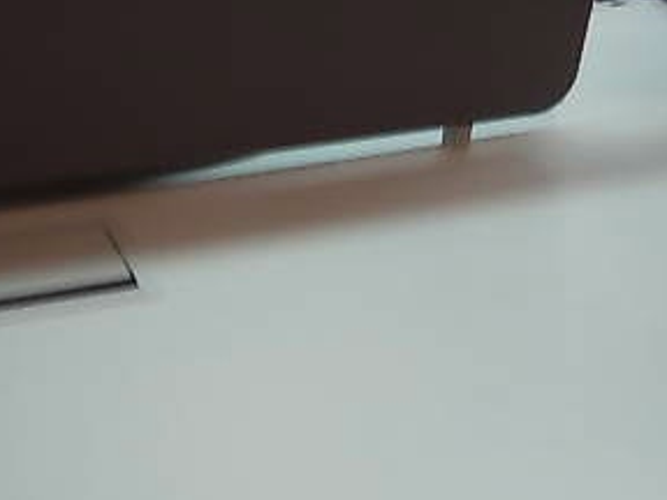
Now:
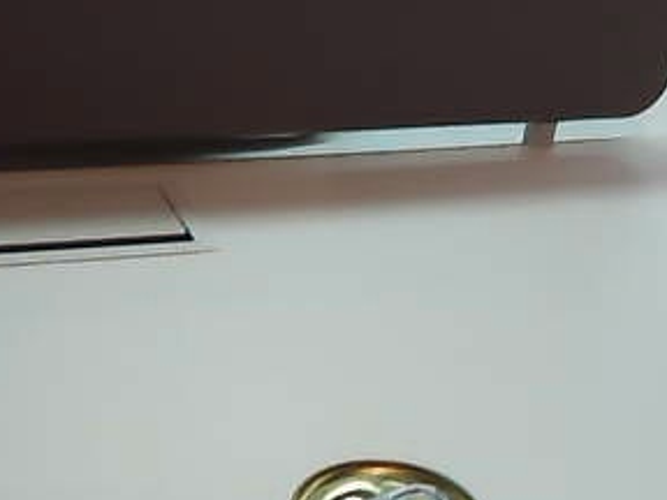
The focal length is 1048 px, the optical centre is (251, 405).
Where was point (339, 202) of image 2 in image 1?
[271, 228]
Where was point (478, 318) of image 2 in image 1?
[397, 353]
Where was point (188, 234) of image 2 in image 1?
[133, 279]
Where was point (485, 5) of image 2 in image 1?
[397, 26]
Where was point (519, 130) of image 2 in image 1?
[438, 134]
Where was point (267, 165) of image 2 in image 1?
[203, 188]
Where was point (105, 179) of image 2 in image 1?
[52, 217]
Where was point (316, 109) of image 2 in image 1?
[245, 134]
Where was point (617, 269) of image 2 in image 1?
[523, 288]
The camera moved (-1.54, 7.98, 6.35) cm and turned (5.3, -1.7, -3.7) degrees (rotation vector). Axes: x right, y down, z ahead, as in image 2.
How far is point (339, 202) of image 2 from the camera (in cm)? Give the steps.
Match in image 1: (271, 228)
Lens distortion: small
Corrected for the turn = (271, 228) rotated by (-5.3, 1.7, 3.7) degrees = (310, 329)
Disparity in y = 329 - 202 = 127 px
Pixels from centre = 329 - 405 = -76 px
Depth = (focal length * move down - pixels from centre * move ahead) / disparity = (1048 * 7.98 - (-76) * 6.35) / 127 = (8363.04 - (-482.6)) / 127 = 8845.64 / 127 = 69.7 cm
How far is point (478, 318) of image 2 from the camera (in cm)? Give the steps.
Match in image 1: (397, 353)
Lens distortion: small
Corrected for the turn = (397, 353) rotated by (-5.3, 1.7, 3.7) degrees = (429, 461)
Disparity in y = 461 - 318 = 143 px
Pixels from centre = 461 - 405 = 56 px
Depth = (focal length * move down - pixels from centre * move ahead) / disparity = (1048 * 7.98 - 56 * 6.35) / 143 = (8363.04 - 355.6) / 143 = 8007.44 / 143 = 56.0 cm
